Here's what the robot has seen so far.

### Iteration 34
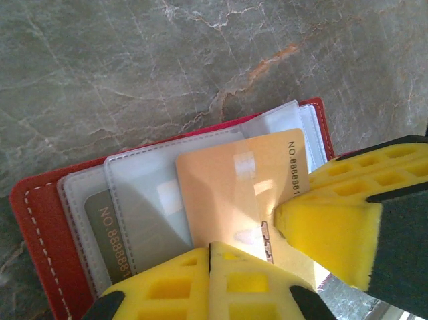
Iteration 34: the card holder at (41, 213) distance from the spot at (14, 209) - 0.6 centimetres
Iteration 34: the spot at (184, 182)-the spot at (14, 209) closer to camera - the spot at (14, 209)

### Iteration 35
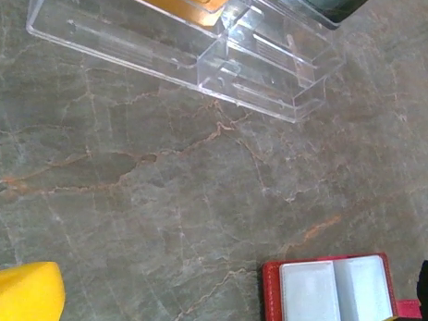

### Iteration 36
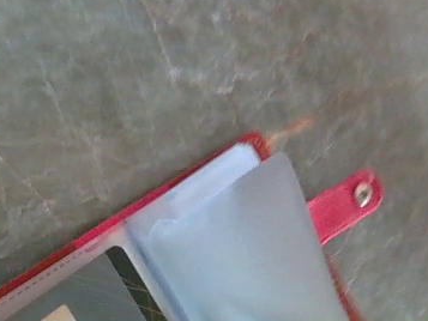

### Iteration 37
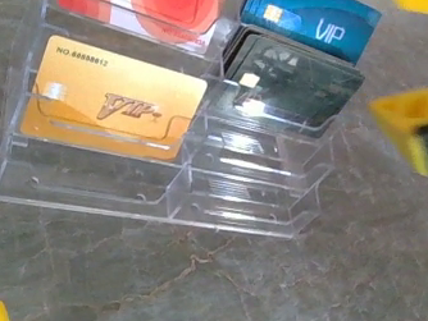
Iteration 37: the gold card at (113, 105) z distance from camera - 26.6 centimetres
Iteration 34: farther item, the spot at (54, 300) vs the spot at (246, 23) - the spot at (246, 23)
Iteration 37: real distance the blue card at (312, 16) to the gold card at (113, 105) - 13.0 centimetres
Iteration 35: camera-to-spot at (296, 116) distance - 29.5 centimetres
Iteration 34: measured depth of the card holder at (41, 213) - 7.0 centimetres
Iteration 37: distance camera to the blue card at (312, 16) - 29.7 centimetres
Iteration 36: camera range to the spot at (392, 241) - 27.9 centimetres
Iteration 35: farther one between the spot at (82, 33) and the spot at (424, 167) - the spot at (424, 167)
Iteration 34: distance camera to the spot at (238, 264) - 7.5 centimetres
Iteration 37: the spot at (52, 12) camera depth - 24.9 centimetres
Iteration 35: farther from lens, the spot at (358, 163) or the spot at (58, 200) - the spot at (358, 163)
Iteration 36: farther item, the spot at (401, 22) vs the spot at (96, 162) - the spot at (401, 22)
